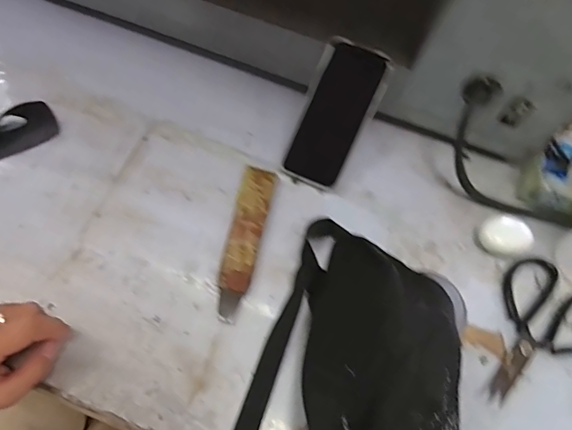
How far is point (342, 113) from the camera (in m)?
0.498
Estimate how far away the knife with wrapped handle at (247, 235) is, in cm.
47.1
